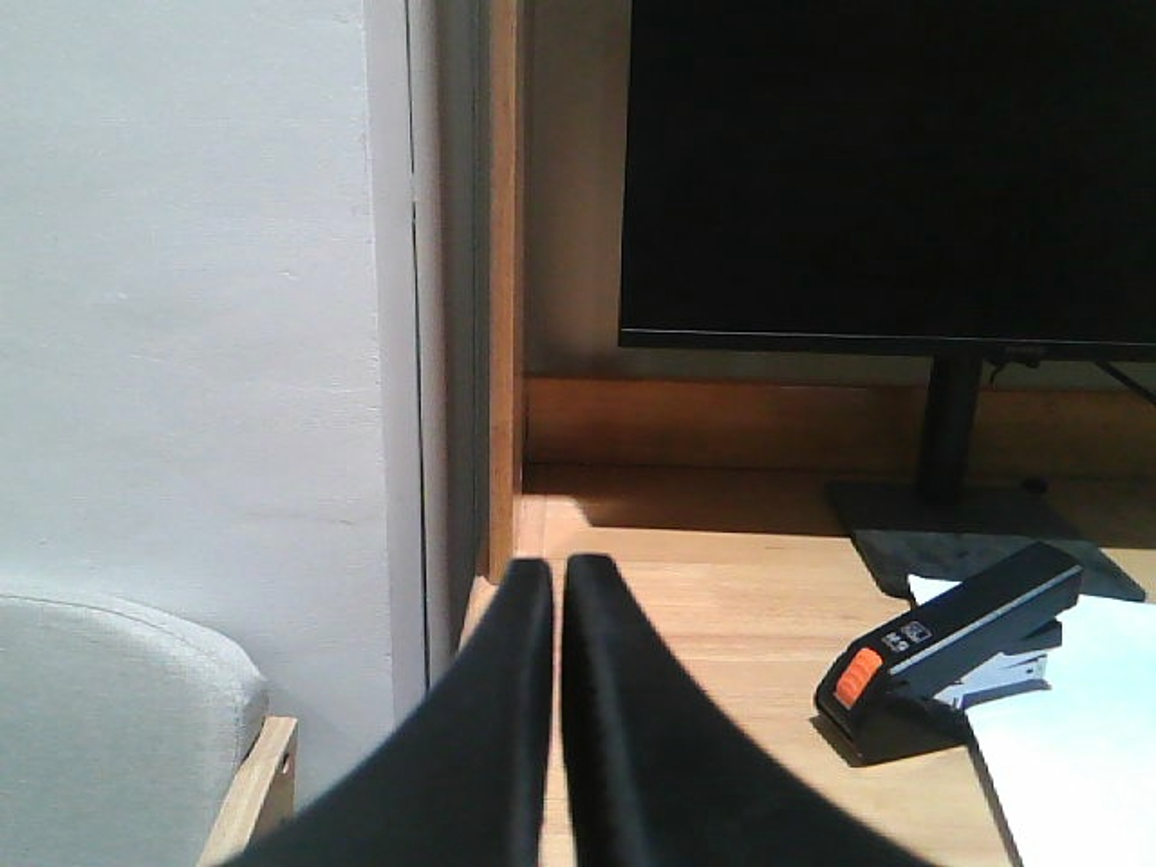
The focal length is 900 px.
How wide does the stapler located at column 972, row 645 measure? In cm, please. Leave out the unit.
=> 5.9
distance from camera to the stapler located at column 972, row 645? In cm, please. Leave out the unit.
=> 45.2
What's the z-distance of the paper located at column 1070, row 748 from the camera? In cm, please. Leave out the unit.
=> 44.5
